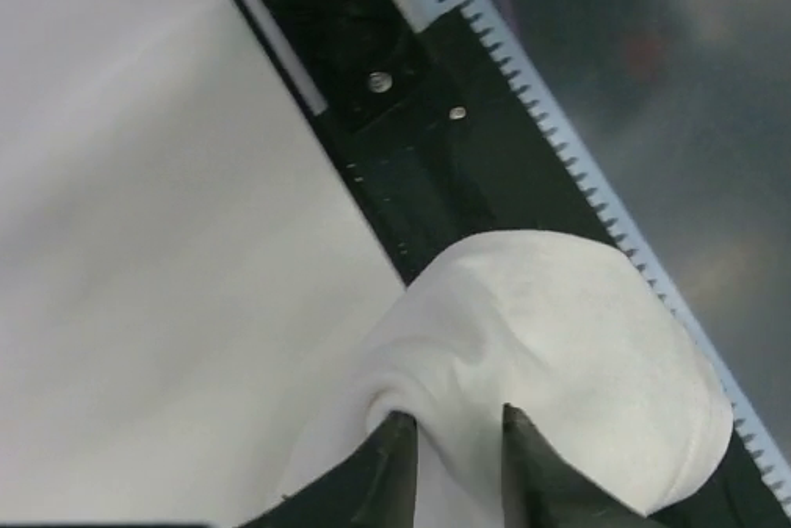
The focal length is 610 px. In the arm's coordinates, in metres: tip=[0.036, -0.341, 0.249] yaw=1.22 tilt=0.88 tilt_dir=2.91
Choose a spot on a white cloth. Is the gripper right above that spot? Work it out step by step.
White cloth: pixel (541, 321)
Spot straight below the gripper: (456, 424)
Error right in the picture ≈ 0.020 m
Error up in the picture ≈ 0.027 m
Picture right, in the arm's axes = (cos(yaw), sin(yaw)) = (cos(1.22), sin(1.22)) = (0.344, 0.939)
Picture up, in the arm's axes = (-sin(yaw), cos(yaw)) = (-0.939, 0.344)
Move = error right × picture right + error up × picture up = 0.020 × (0.344, 0.939) + 0.027 × (-0.939, 0.344) = (-0.018, 0.028) m
Goal = tip + move = (0.036, -0.341) + (-0.018, 0.028) = (0.018, -0.313) m
Distance to move = √((-0.018)² + 0.028²) = 0.033 m
Lined up (within 0.02 m)? 0.033 ≥ 0.02, so no
